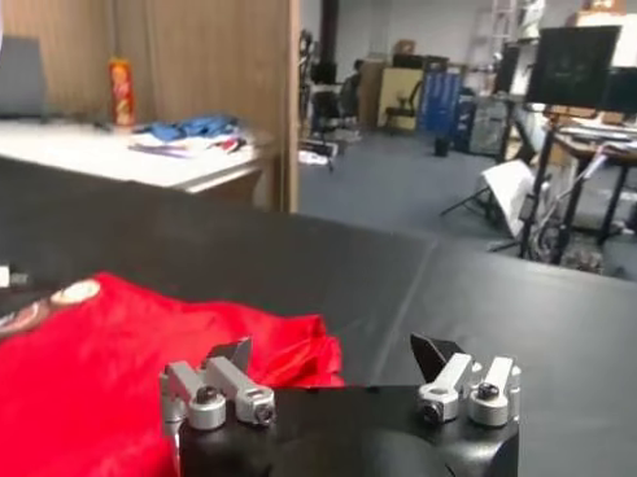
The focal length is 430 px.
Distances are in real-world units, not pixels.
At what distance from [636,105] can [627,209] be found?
2.601 ft

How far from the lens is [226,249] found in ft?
1.797

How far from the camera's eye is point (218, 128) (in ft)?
3.676

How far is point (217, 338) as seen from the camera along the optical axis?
32.4 centimetres

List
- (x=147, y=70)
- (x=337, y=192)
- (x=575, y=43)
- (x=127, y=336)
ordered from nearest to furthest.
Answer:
(x=127, y=336) < (x=147, y=70) < (x=575, y=43) < (x=337, y=192)

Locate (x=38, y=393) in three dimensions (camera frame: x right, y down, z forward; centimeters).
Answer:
(-17.4, 9.6, 25.9)

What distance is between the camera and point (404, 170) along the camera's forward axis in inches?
187.64

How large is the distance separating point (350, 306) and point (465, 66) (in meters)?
7.276

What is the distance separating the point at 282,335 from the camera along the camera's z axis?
33.8 centimetres

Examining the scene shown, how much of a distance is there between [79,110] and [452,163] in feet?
14.482

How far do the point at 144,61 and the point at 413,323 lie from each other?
1.506 metres

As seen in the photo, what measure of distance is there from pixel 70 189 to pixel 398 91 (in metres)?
6.851

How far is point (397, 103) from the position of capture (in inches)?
276.34

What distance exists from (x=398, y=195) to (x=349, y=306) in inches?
137.08

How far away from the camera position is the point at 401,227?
3072mm

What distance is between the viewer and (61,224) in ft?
1.940

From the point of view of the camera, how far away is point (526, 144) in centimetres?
355.0

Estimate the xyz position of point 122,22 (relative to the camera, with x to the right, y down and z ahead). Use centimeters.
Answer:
(-68.8, -75.7, 149.2)

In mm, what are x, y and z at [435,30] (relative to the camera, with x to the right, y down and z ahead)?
(1812, -3228, 6686)

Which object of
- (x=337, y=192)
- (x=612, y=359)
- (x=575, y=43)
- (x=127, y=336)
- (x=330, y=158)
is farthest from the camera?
(x=330, y=158)

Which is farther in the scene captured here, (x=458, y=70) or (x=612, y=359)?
(x=458, y=70)

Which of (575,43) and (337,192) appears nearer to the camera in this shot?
(575,43)

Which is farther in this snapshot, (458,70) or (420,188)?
(458,70)
